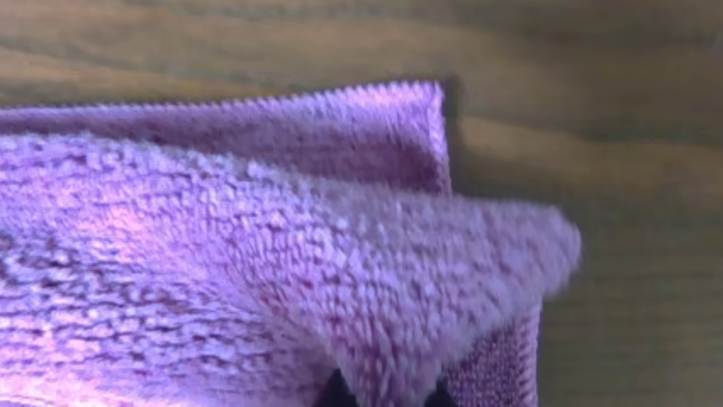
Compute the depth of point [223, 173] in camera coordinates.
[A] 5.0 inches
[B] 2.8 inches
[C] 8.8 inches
[A] 5.0 inches
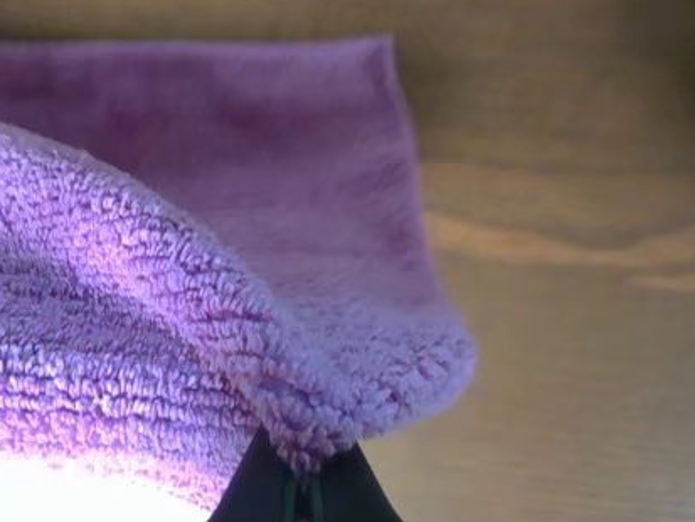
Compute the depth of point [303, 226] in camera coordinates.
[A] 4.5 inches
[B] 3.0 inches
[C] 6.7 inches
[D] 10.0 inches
[D] 10.0 inches
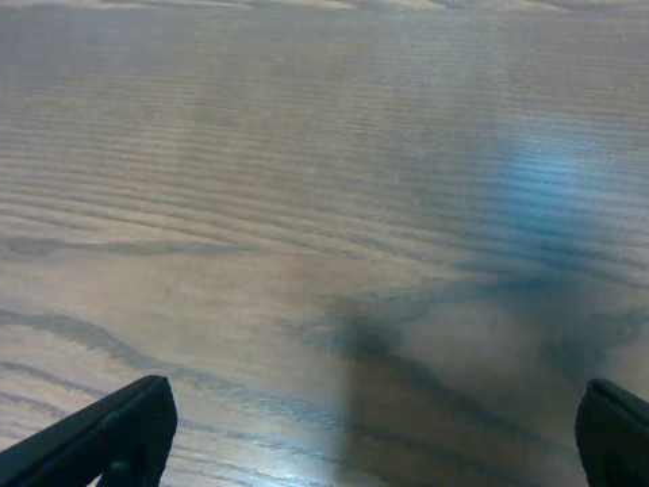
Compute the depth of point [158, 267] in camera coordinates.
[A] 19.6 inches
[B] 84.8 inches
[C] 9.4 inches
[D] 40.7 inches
[C] 9.4 inches
